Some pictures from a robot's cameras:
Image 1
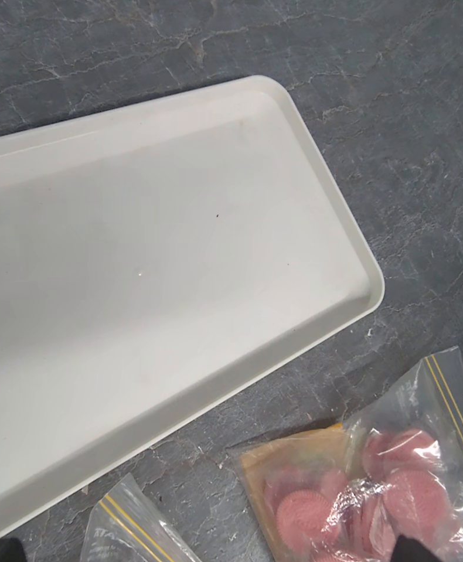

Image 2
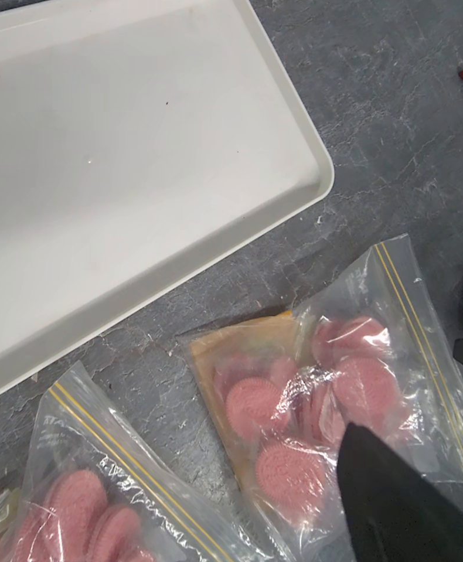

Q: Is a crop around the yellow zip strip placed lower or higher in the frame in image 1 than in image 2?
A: lower
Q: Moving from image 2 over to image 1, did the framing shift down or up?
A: up
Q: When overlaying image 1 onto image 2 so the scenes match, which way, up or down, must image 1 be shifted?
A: up
